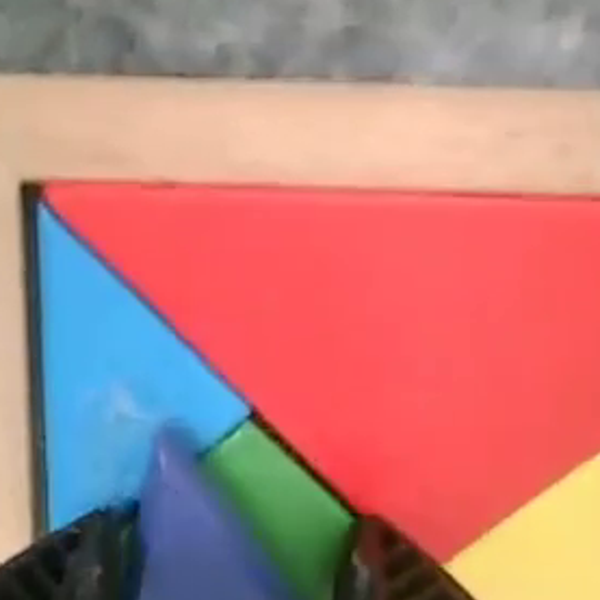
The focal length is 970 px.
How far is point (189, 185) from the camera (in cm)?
11.1
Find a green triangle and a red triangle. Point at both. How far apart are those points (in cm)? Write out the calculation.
Green triangle: at (297, 520), depth: about 12.7 cm
Red triangle: at (442, 347), depth: about 11.9 cm
Offset in the image plane: about 2.8 cm
Depth offset = 12.7 - 11.9 = 0.8 cm
Distance = sqrt(offset in the image plane^2 + depth offset^2) = sqrt(2.8^2 + 0.8^2) = 2.9 cm
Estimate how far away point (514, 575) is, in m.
0.132
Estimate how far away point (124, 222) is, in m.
0.112
